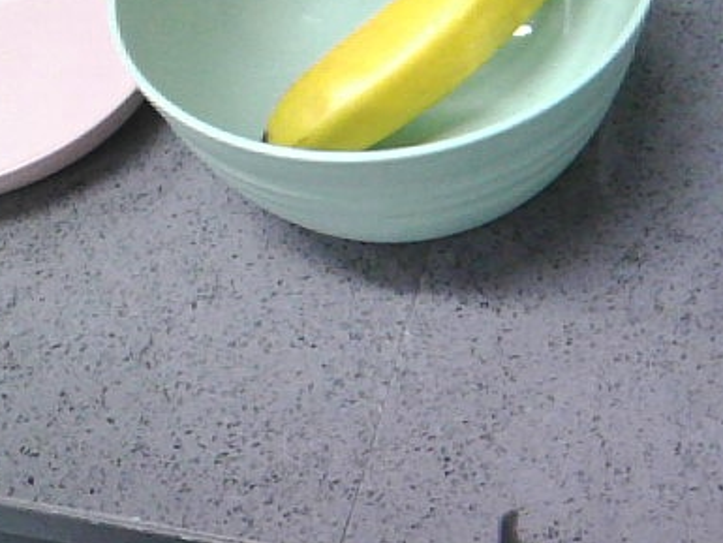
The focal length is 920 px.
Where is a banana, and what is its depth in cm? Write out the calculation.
Location: (427, 40)
Opposite edges: (387, 3), (459, 85)
Span in the image = √((459 - 387)² + (85 - 3)²) = 109 px
Physical span ≈ 4.2 cm
Distance = focal length · physical span / span in the image = 920 · 4.2 / 109 = 35.4 cm
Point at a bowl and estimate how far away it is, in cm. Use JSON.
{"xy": [447, 170], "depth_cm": 29.1}
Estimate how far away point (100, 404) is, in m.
0.355
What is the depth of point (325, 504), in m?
0.330
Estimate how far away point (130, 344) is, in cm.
36.8
